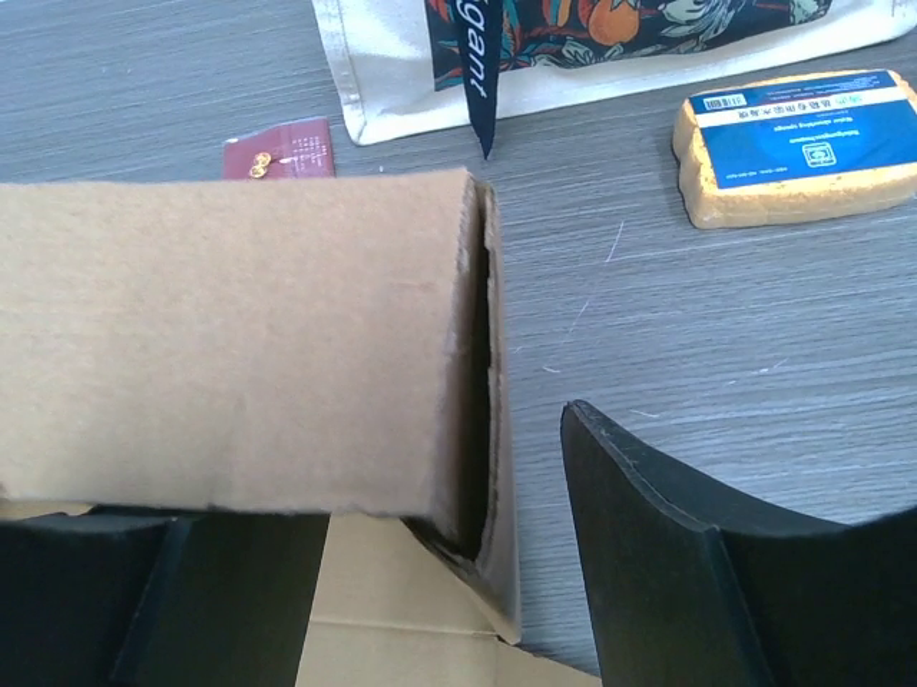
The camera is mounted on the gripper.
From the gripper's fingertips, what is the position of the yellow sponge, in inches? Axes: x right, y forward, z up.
(6.8, 4.6, 4.4)
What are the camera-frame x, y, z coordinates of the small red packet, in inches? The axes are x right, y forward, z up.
(-4.1, 13.8, 4.8)
